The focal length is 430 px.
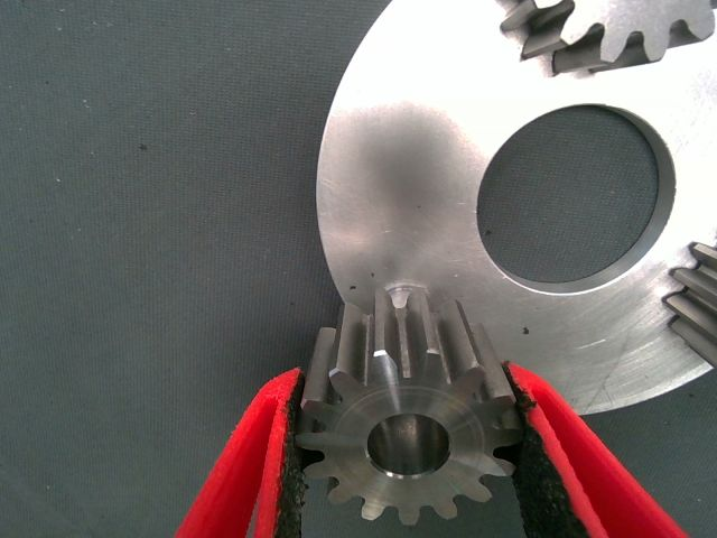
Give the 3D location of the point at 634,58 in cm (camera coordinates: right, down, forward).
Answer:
(5.1, -4.1, 8.0)

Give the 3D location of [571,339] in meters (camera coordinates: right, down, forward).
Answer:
(0.062, 0.018, 0.126)

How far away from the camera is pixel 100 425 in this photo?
0.162 m

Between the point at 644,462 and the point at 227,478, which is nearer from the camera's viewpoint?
the point at 227,478

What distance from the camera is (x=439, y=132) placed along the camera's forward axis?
10.8cm

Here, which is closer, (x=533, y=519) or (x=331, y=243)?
(x=533, y=519)

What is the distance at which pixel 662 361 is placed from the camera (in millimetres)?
126

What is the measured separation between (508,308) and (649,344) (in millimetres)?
43

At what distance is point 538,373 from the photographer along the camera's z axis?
0.428 ft

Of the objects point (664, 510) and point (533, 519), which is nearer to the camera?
point (533, 519)

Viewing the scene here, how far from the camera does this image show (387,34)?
100 mm

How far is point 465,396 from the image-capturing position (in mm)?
77

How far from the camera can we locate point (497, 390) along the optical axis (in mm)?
78

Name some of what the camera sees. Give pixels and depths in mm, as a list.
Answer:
- silver planetary gear [410,433]: 87 mm
- shiny carrier disc [415,168]: 112 mm

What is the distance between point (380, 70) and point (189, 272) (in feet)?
0.272

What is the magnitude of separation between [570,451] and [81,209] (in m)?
0.144

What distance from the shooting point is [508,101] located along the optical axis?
4.12 inches

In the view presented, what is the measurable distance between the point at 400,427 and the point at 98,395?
5.00 inches
